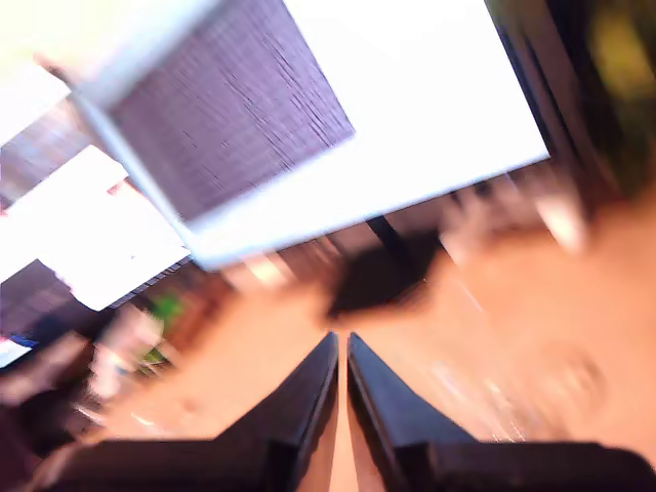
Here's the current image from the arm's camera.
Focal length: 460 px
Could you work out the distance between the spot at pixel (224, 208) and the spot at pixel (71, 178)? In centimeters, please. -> As the crow flies, the spot at pixel (224, 208) to the spot at pixel (71, 178) is 26.0 centimeters.
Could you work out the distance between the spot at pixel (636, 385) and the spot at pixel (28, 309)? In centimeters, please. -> As the crow flies, the spot at pixel (636, 385) to the spot at pixel (28, 309) is 98.1 centimeters.
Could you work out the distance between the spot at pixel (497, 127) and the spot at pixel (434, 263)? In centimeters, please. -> As the crow flies, the spot at pixel (497, 127) to the spot at pixel (434, 263) is 20.3 centimeters.
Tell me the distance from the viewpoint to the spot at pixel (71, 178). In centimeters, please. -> The spot at pixel (71, 178) has a depth from the camera of 70.9 centimeters.
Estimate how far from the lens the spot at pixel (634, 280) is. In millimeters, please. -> In this image, the depth of the spot at pixel (634, 280) is roughly 383 millimeters.
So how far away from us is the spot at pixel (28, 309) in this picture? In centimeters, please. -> The spot at pixel (28, 309) lies at roughly 89.8 centimeters from the camera.
